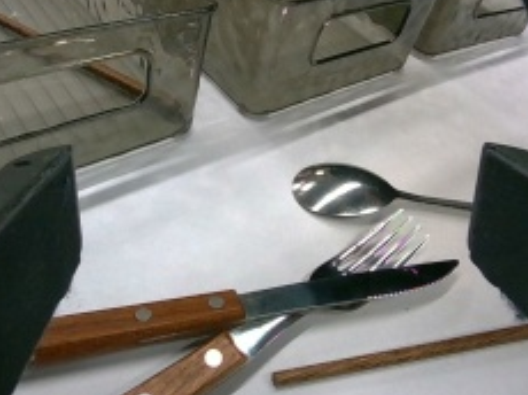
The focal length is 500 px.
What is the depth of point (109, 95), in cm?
27.8
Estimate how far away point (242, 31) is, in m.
0.268
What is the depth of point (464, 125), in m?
0.328
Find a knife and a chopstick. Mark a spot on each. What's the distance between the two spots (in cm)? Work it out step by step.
Knife: pixel (92, 334), depth ≈ 16.8 cm
Chopstick: pixel (109, 74), depth ≈ 28.5 cm
Gap across the image ≈ 10.5 cm
Depth gap = 28.5 − 16.8 = 11.7 cm
Distance = √(gap across the image² + depth gap²) = √(10.5² + 11.7²) = 15.7 cm
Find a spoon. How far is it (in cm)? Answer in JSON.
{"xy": [338, 189], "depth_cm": 25.8}
